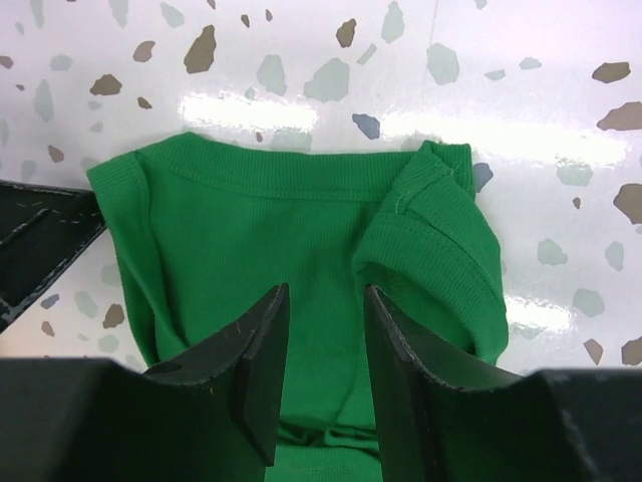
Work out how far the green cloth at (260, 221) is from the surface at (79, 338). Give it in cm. 15.4 cm
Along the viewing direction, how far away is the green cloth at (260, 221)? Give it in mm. 198 mm
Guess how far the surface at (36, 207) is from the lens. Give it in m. 0.176 m
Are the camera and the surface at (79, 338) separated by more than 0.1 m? yes
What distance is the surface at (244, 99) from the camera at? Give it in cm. 19.7 cm
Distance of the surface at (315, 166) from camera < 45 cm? yes
